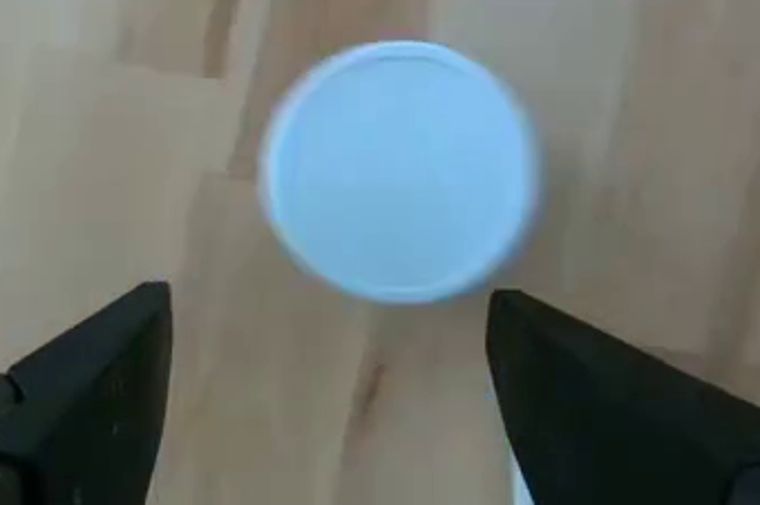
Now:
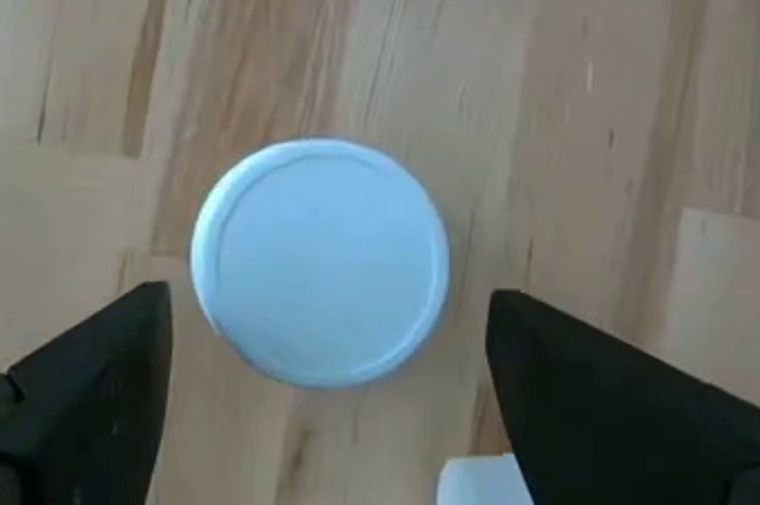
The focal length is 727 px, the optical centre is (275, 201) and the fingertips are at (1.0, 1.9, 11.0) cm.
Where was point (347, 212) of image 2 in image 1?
[427, 117]
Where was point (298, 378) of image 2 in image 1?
[373, 293]
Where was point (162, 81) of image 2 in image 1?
out of view
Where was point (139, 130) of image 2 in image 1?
[223, 49]
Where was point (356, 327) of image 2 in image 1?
[433, 247]
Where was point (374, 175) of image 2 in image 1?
[458, 77]
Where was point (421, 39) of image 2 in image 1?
out of view
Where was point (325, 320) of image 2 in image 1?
[397, 231]
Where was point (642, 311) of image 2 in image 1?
out of view
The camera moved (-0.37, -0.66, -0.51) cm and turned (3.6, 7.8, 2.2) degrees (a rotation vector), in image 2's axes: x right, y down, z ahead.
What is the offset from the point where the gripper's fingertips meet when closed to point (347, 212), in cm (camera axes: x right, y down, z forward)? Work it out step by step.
In image 1: (427, 117)
Lens distortion: small
With the camera's turn undone = (427, 117) rotated by (-3.6, -7.8, -2.2) degrees = (323, 160)
Parallax in y = 160 - 212 = -52 px
Pixels from centre = 160 - 201 = -41 px
Depth = (focal length · move down - pixels from centre · move ahead) / parallax = (727 · (-0.66) - (-41) · (-0.51)) / (-52) = (-479.82 - 20.91) / (-52) = -500.73 / (-52) = 9.6 cm
Right of the camera = (x - centre x) · depth / focal length = (347 - 275) · 9.6 / 727 = 1.0 cm
Down from the camera = (y - centre y) · depth / focal length = (212 - 201) · 9.6 / 727 = 0.1 cm
From the fingertips = (right, down, depth) - fingertips = (1.0, 0.1, 9.6) - (1.0, 1.9, 11.0) = (0.0, -1.8, -1.4) cm
If I closed now, would that point be between the fingertips? no
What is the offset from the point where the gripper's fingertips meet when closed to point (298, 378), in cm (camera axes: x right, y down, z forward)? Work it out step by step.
In image 1: (373, 293)
Lens distortion: small
With the camera's turn undone = (373, 293) rotated by (-3.6, -7.8, -2.2) degrees = (278, 337)
Parallax in y = 337 - 378 = -41 px
Pixels from centre = 337 - 201 = 136 px
Depth = (focal length · move down - pixels from centre · move ahead) / parallax = (727 · (-0.66) - 136 · (-0.51)) / (-41) = (-479.82 - (-69.36)) / (-41) = -410.46 / (-41) = 10.0 cm
Right of the camera = (x - centre x) · depth / focal length = (298 - 275) · 10.0 / 727 = 0.3 cm
Down from the camera = (y - centre y) · depth / focal length = (378 - 201) · 10.0 / 727 = 2.4 cm
From the fingertips = (right, down, depth) - fingertips = (0.3, 2.4, 10.0) - (1.0, 1.9, 11.0) = (-0.7, 0.5, -1.0) cm
If I closed now, would that point be between the fingertips? yes
